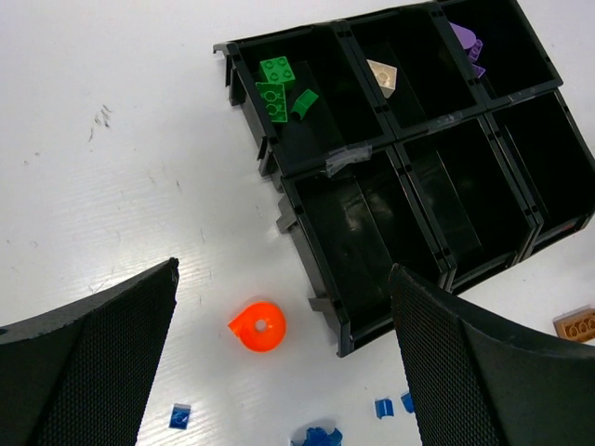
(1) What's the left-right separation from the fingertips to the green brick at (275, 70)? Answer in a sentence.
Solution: In the left-right direction, the green brick at (275, 70) is displaced from the claw by 0.8 in to the left.
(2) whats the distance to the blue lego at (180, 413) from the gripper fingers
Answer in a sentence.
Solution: The gap between the jaw tips and the blue lego at (180, 413) is about 10.5 in.
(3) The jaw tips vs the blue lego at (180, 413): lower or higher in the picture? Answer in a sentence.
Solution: The jaw tips are higher in the picture.
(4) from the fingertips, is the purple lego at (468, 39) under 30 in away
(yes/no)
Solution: Yes
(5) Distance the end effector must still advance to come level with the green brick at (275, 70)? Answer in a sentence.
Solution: Projected onto the approach axis, the distance from the fingertips to the green brick at (275, 70) comes to 12.3 in.
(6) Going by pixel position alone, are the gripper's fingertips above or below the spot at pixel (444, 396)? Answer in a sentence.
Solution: In the image, the gripper's fingertips are above the spot at pixel (444, 396).
